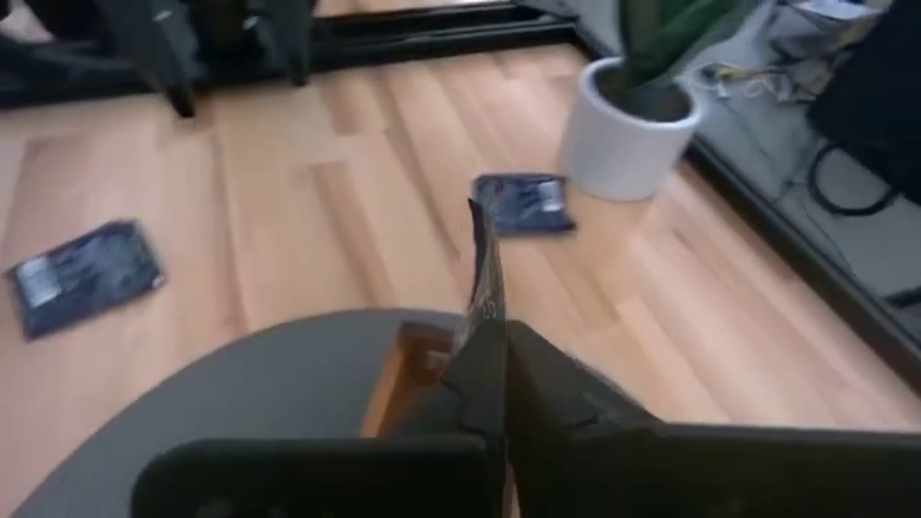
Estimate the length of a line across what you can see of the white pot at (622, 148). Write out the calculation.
True size ≈ 8.8 cm
Edges: (573, 111), (678, 158)
Size in pixels = √((678 - 573)² + (158 - 111)²) = 115 px
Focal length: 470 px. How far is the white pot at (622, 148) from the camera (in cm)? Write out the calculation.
Depth = focal length · true size / size in pixels = 470 · 8.8 / 115 = 36.0 cm
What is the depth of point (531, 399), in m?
0.07
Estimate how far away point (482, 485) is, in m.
0.04
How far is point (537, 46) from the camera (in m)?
0.53
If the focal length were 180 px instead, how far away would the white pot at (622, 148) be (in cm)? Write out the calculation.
Depth = focal length · true size / size in pixels = 180 · 8.8 / 115 = 13.8 cm
